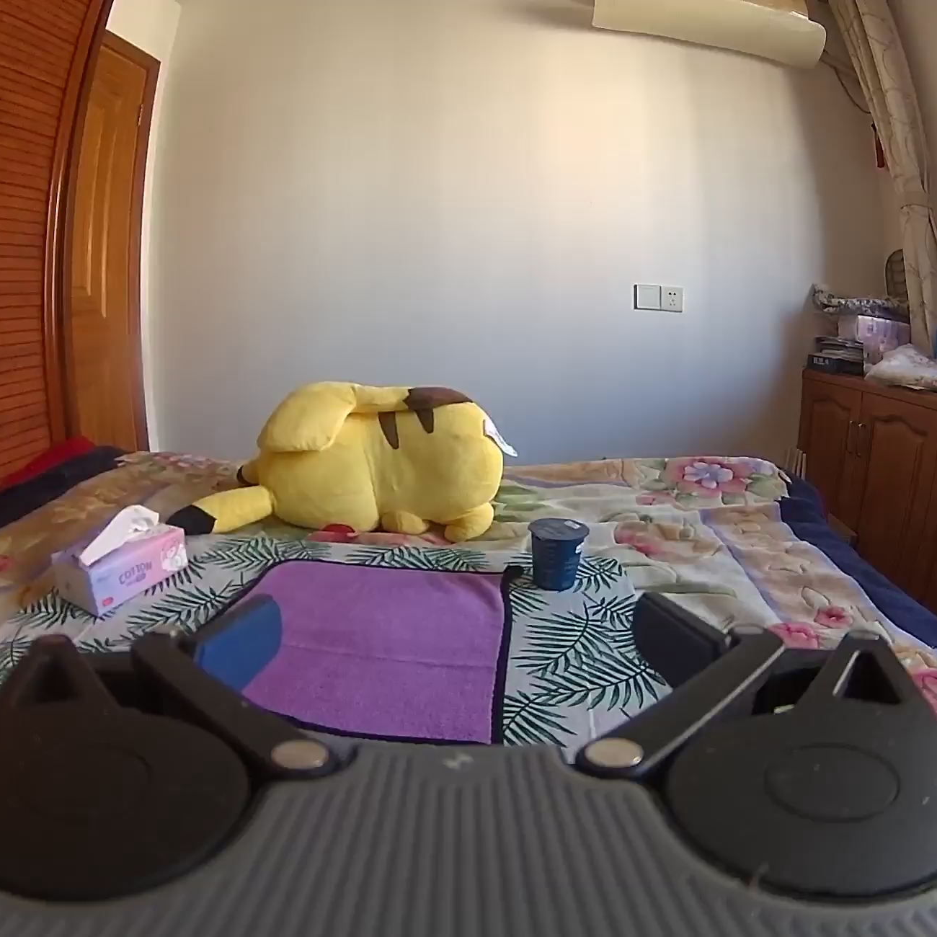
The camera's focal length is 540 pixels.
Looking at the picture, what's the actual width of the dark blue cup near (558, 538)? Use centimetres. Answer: Something like 5.3 centimetres.
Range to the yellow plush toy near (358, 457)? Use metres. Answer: It's 0.781 metres away.
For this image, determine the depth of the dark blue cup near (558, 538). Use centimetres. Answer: The depth is 56.4 centimetres.
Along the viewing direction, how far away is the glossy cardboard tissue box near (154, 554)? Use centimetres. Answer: Roughly 54.0 centimetres.
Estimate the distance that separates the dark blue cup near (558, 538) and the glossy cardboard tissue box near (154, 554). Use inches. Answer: About 18.1 inches, straight-line.
